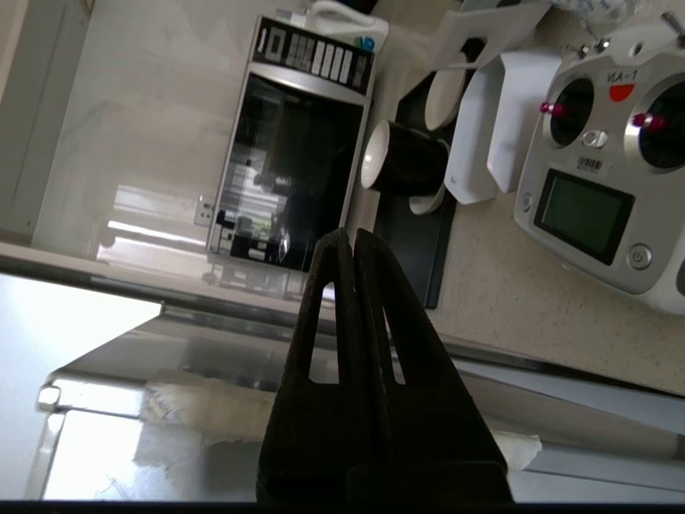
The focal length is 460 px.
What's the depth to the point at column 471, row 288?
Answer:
54.5 centimeters.
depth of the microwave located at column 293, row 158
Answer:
101.4 centimeters.
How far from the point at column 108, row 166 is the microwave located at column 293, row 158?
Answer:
66.3 centimeters.
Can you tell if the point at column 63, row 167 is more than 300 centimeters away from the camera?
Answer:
No.
